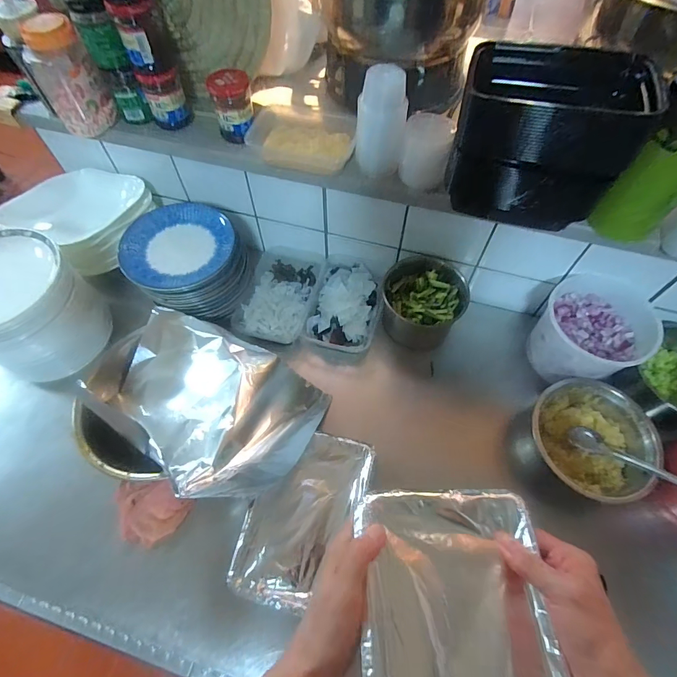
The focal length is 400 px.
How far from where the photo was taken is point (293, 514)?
61.4 centimetres

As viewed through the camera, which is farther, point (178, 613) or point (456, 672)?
point (178, 613)

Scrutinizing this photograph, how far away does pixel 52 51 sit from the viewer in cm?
60.7

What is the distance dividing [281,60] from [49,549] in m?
0.933

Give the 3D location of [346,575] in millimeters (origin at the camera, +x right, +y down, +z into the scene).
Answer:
(7, 187, 318)

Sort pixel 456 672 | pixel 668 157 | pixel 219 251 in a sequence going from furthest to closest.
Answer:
pixel 219 251 → pixel 668 157 → pixel 456 672

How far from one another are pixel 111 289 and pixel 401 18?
2.382ft

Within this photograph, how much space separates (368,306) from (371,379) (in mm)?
141

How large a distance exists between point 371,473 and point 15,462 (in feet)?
2.008

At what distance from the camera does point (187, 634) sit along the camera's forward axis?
1.866 ft

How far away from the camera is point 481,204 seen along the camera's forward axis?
1.972 ft

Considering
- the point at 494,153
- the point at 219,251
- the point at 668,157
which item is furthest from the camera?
the point at 219,251

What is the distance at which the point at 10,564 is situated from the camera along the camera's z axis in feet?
2.175

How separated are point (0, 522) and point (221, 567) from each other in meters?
0.398

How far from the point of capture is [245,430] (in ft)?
2.067

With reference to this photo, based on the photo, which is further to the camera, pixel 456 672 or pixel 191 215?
pixel 191 215

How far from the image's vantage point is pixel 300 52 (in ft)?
2.339

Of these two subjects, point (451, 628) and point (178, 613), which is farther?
point (178, 613)

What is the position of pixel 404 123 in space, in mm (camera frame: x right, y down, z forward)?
(97, -318, 578)

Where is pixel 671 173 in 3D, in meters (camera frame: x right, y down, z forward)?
(0.404, -0.200, 0.473)

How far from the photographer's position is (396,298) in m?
0.767

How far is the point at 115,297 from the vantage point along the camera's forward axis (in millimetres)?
836

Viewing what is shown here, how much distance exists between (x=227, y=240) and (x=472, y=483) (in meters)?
0.616
